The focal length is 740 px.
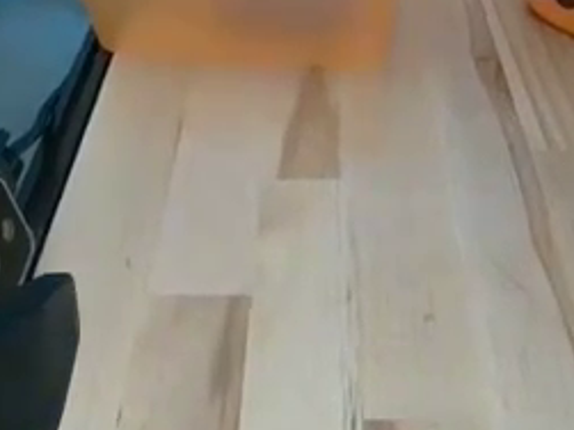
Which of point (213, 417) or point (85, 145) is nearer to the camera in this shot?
point (213, 417)

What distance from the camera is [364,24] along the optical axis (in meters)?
0.397

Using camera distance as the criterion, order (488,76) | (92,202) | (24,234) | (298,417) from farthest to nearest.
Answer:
1. (488,76)
2. (92,202)
3. (24,234)
4. (298,417)

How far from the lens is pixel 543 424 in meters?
0.263

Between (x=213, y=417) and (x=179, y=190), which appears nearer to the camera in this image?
(x=213, y=417)

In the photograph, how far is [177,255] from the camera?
32.8 centimetres

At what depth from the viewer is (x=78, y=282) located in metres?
0.320

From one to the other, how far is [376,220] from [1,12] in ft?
6.744

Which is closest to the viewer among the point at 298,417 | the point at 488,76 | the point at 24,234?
the point at 298,417

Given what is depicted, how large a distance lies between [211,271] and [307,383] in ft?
0.226

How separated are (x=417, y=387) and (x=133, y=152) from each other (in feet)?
0.618

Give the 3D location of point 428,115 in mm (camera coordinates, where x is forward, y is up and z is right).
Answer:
(388, 53, 75)

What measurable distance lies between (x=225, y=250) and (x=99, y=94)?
146 millimetres

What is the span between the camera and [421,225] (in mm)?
334

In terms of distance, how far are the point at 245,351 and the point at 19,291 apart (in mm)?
200

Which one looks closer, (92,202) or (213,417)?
(213,417)

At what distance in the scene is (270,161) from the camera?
1.210 ft

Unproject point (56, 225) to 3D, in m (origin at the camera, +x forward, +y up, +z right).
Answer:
(0.345, -0.004, -0.107)

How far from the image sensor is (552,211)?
1.101 ft

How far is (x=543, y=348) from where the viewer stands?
0.934 feet

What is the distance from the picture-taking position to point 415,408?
27.1 cm

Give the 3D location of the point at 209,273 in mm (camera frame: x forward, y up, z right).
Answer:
(319, -24, -33)

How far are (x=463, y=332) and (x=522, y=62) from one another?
195mm
